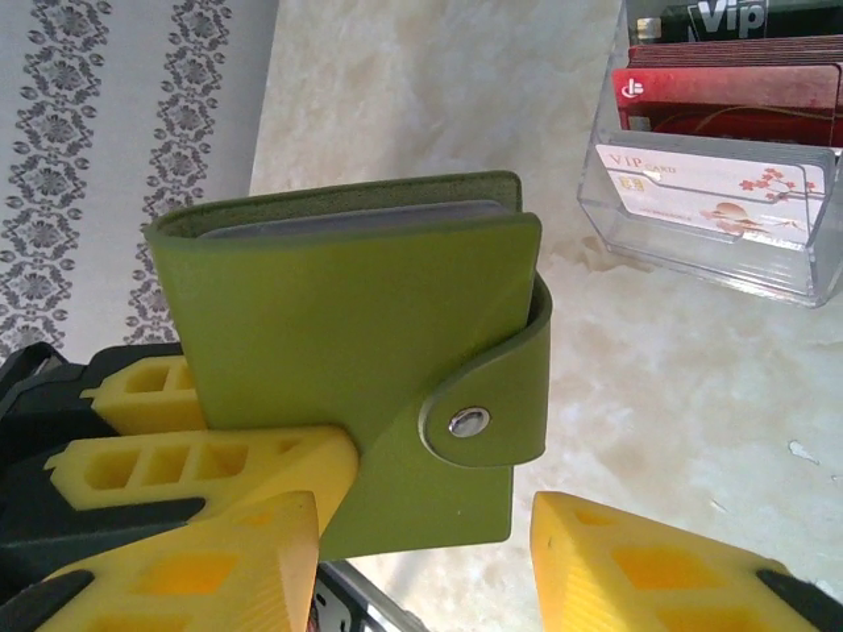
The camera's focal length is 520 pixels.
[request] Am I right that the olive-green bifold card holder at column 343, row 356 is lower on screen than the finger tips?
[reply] No.
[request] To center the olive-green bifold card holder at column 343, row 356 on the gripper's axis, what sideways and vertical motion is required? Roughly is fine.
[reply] Go 2 cm to the left and 2 cm up.
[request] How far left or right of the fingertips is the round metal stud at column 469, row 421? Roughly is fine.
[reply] My estimate is 1 cm to the right.
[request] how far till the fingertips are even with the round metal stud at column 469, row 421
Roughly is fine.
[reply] 3 cm forward.
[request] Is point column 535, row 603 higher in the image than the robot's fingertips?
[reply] No.
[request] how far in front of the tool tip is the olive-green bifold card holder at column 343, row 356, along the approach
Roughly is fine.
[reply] 3 cm more.
